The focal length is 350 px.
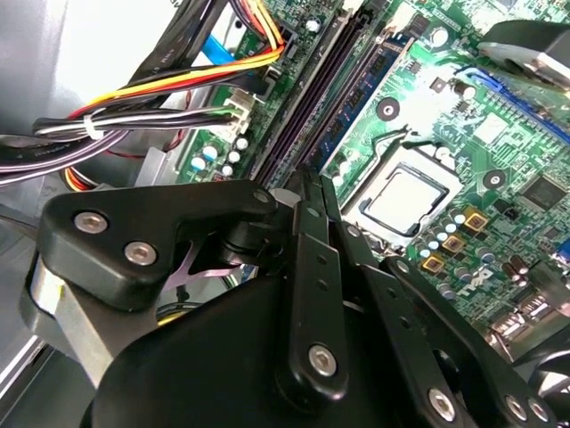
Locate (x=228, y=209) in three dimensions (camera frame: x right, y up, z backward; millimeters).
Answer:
(-16, 0, -103)

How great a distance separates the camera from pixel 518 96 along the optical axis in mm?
159

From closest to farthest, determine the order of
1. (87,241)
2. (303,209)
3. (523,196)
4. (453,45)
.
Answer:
1. (87,241)
2. (303,209)
3. (453,45)
4. (523,196)

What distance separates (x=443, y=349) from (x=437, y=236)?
0.120m

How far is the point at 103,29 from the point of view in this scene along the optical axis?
7.29 inches

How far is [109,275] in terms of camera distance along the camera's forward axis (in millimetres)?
68

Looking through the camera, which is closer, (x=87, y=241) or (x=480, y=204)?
(x=87, y=241)

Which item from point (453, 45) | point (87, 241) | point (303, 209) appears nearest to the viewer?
point (87, 241)

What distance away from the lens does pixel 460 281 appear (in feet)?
0.768

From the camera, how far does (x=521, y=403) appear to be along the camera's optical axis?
8.3 centimetres

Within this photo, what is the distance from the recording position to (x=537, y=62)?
10.9cm

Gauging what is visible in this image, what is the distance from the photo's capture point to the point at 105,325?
2.70 inches

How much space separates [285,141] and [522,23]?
0.108 m

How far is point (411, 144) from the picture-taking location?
188mm

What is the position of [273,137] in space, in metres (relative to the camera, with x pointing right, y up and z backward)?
(-0.005, 0.037, -0.179)

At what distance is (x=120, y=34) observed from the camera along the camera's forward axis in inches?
7.32

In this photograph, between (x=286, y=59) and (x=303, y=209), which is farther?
(x=286, y=59)

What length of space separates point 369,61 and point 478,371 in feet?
0.447

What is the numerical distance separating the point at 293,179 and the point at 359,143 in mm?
49

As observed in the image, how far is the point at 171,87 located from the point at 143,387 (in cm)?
10.8

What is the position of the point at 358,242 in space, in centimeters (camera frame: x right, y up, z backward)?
(2.7, -1.1, -12.6)

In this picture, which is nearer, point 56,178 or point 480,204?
point 56,178

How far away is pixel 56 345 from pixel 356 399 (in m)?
0.071
